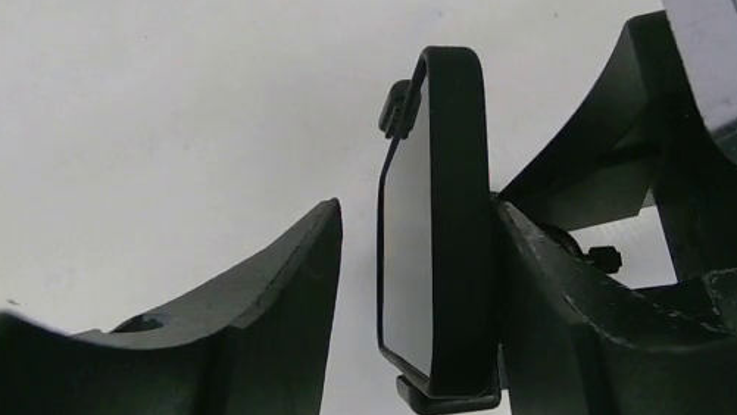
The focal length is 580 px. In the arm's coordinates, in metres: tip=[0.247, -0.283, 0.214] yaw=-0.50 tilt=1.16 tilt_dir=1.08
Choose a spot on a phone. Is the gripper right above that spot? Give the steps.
Phone: at (447, 199)
Spot straight below the gripper: (422, 270)
Offset right in the picture: about 0.008 m
Offset up in the picture: about 0.001 m
Picture right, in the arm's axes = (cos(yaw), sin(yaw)) = (cos(-0.50), sin(-0.50)) = (0.878, -0.479)
Picture up, in the arm's axes = (-sin(yaw), cos(yaw)) = (0.479, 0.878)
Move = offset right * picture right + offset up * picture up = 0.008 * (0.878, -0.479) + 0.001 * (0.479, 0.878) = (0.008, -0.003) m
New position = tip + move = (0.247, -0.283) + (0.008, -0.003) = (0.255, -0.286) m
Distance to move = sqrt(0.008^2 + (-0.003)^2) = 0.009 m
Lined up (within 0.02 m)? 0.009 < 0.02, so yes
